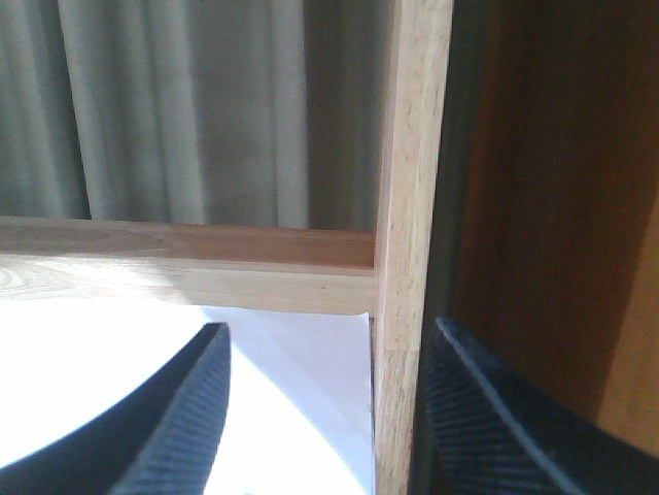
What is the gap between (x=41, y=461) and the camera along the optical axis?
0.218 feet

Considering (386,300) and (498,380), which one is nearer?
(498,380)

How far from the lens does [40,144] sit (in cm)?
61.7

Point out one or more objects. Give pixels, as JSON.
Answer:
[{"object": "paper", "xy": [300, 383]}]

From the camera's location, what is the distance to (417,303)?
210mm

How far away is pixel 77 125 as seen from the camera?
0.61 m

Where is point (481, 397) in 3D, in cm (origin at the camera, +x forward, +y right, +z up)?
(8.6, 2.6, -2.8)

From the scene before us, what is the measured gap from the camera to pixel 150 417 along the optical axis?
0.256 feet

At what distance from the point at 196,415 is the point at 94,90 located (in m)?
0.60

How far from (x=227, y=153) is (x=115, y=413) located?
57.3 cm

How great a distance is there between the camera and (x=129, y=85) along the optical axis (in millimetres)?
597

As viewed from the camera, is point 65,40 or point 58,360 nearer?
point 58,360

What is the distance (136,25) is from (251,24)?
127mm

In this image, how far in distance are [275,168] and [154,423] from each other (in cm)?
57.5

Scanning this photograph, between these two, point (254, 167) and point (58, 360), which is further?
point (254, 167)

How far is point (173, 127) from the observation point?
2.027 ft

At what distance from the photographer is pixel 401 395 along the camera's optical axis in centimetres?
22.6

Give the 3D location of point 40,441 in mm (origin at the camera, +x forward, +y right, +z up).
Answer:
(282, -157, -115)
